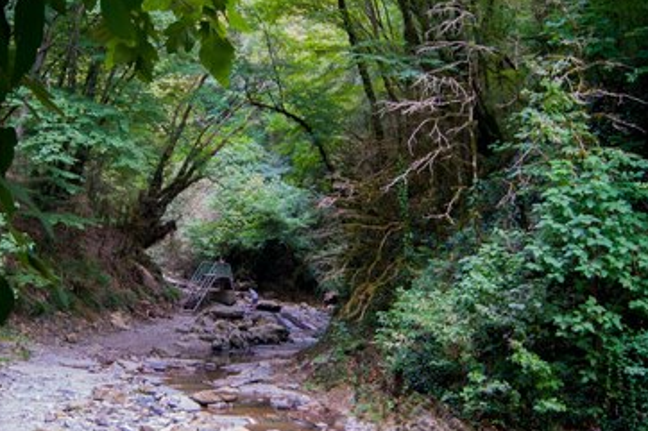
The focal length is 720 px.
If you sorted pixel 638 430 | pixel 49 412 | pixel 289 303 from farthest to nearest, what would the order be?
pixel 289 303, pixel 49 412, pixel 638 430

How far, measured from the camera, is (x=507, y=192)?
8.99 m

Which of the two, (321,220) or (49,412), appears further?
(321,220)

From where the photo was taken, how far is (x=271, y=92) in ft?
44.3

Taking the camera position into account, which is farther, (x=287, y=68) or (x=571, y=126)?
(x=287, y=68)

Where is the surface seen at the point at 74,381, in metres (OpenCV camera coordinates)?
(-3.62, 2.42, 10.13)

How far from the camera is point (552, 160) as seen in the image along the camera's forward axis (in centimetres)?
765

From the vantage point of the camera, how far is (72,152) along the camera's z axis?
47.2 feet

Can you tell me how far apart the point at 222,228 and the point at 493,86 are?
1585 centimetres

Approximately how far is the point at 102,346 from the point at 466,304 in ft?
28.2

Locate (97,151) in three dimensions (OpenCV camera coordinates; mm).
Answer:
(-4689, -1336, 14517)

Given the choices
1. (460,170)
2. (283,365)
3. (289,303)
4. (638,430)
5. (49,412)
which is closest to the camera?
(638,430)

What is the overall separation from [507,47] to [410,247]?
2927 mm

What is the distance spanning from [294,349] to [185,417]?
639 centimetres

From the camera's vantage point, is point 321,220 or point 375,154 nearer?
point 375,154

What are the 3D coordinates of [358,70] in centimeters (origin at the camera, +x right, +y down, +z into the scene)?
(53, -229, 1151)

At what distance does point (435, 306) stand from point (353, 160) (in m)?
3.73

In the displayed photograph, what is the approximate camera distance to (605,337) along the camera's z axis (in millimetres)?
6944

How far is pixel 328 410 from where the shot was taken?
9456mm

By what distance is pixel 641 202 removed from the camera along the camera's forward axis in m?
7.72

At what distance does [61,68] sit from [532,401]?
12.6 m

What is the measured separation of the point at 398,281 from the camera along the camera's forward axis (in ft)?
33.6

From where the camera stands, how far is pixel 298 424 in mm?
8794
